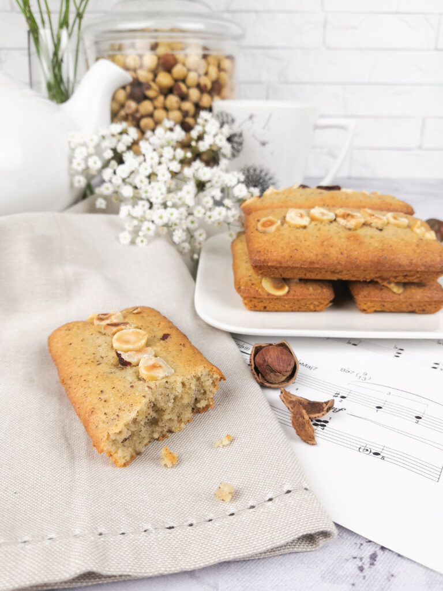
Input: how far is the mug handle at <346, 143> from the white ceramic mug at <282, 137> in real life
(Unit: centimetres) Roughly is fine. Leave out the unit.
Output: 7
Input: How far are the teapot spout at <95, 96> and the glass vase at <55, 65> from each other in centimetres? Roughly is fine. Leave out the unit.
Output: 8
Input: is the camera less than 100 centimetres away from the white ceramic mug
Output: Yes.
Input: Can you see whether the mug handle or pixel <101, 443> is farther from the camera?
Output: mug handle
Input: How far is pixel <286, 149> from pixel <413, 482> in centimetres? Roughly is fine. Leave out the unit.
Output: 34
